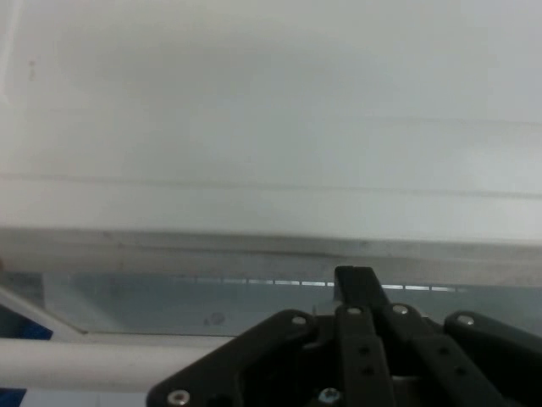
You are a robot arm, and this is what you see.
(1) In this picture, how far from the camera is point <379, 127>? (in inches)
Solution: The camera is 8.5 inches from point <379, 127>.
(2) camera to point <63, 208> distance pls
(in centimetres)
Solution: Looks like 19.7 centimetres.
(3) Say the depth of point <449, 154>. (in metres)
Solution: That's 0.213 metres.
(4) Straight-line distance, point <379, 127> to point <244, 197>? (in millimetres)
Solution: Close to 65 millimetres.
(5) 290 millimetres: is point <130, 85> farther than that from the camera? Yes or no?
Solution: no
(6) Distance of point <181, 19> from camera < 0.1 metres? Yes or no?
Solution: no
